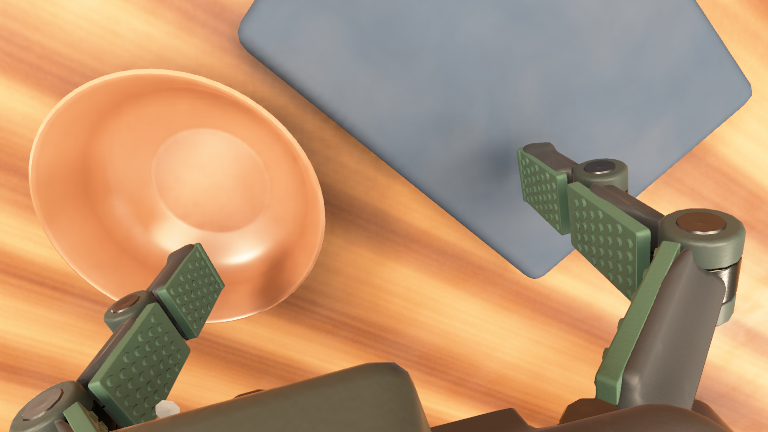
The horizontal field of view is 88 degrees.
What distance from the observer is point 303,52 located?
16.2 cm

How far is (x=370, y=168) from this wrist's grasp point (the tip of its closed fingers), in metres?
0.052

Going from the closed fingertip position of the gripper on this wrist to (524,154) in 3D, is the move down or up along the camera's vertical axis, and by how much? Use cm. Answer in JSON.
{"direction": "up", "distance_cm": 2.6}

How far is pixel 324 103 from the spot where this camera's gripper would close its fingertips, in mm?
53

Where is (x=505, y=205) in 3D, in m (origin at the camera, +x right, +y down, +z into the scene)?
(0.061, -0.005, 0.200)

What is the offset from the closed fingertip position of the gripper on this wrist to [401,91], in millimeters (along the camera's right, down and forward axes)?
(17, -56, 0)

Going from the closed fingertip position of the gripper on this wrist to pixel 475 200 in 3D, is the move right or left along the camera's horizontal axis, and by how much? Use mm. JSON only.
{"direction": "right", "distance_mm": 55}

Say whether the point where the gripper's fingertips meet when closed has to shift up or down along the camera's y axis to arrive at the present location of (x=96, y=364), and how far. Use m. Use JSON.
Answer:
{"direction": "down", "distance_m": 0.041}

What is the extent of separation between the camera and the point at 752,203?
0.244 meters

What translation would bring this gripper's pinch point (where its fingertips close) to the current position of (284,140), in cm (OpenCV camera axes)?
(-3.7, -3.7, 1.3)

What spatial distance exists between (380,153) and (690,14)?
0.469 ft

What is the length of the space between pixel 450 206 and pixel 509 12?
0.290ft

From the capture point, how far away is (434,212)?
0.230 m

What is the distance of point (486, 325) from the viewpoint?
0.272 meters

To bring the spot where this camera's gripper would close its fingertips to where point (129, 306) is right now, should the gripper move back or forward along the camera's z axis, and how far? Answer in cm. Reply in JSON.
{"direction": "back", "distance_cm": 3.8}

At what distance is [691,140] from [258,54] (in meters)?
0.205

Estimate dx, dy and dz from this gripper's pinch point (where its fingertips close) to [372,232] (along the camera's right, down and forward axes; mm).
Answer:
(2, 8, 61)

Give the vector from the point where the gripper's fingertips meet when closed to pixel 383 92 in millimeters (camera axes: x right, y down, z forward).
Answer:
(9, -55, -1)

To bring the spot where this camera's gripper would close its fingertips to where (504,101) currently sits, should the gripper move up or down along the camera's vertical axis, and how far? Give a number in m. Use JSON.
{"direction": "up", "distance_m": 0.053}

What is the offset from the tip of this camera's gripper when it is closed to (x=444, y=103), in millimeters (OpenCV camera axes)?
(36, -52, 3)
